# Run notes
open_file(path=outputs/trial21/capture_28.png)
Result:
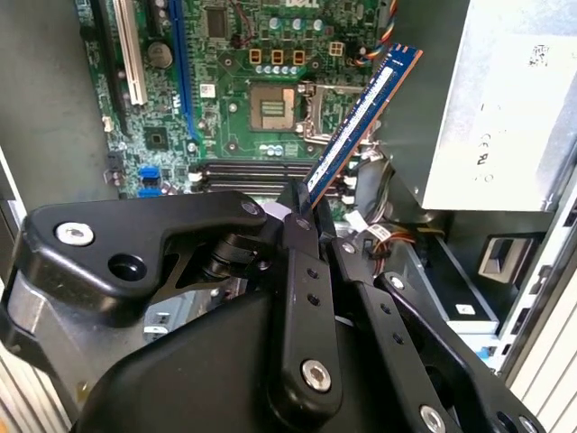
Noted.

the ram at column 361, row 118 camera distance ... 142 mm
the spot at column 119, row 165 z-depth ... 344 mm
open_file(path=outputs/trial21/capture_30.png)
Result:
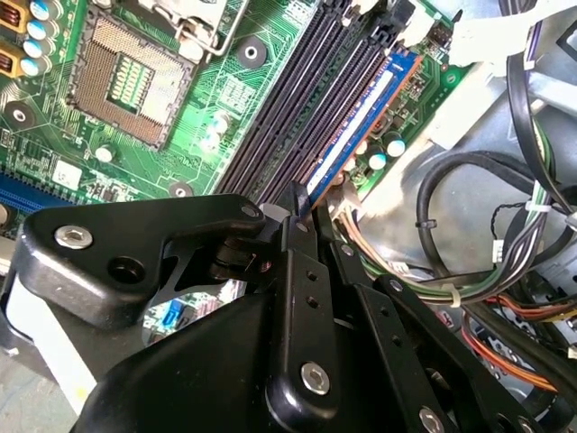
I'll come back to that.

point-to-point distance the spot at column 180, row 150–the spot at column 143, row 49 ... 44 mm
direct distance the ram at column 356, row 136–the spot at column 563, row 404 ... 181 mm
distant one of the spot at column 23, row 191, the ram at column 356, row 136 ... the spot at column 23, row 191
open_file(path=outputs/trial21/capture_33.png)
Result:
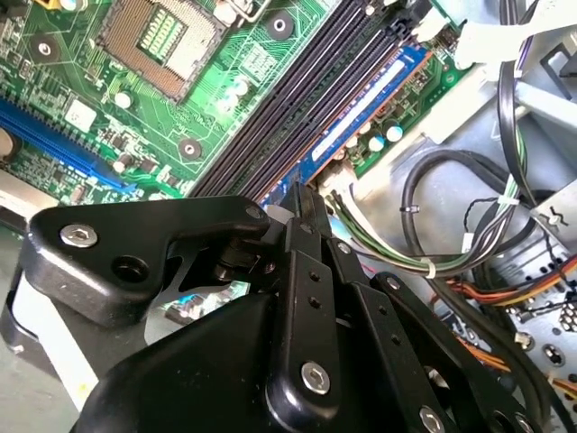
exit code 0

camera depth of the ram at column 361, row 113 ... 147 mm
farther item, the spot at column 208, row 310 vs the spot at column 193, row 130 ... the spot at column 208, row 310
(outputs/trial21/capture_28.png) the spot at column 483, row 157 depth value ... 200 mm
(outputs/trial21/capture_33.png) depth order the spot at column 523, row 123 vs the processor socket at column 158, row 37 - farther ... the spot at column 523, row 123
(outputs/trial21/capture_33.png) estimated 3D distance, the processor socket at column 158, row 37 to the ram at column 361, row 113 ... 95 mm
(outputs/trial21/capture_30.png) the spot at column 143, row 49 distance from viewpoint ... 139 mm
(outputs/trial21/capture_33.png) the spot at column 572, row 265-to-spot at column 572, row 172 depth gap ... 37 mm
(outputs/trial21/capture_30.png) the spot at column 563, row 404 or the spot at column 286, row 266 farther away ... the spot at column 563, row 404
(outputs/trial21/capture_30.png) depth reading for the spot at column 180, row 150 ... 165 mm
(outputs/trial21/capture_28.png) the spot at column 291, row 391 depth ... 59 mm
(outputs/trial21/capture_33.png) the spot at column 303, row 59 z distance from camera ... 159 mm
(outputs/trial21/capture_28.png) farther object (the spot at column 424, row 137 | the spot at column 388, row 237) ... the spot at column 388, row 237
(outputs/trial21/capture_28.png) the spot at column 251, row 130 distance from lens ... 335 mm
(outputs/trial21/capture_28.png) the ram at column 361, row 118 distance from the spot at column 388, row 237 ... 232 mm
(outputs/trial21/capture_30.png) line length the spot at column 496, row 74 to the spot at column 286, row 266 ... 130 mm
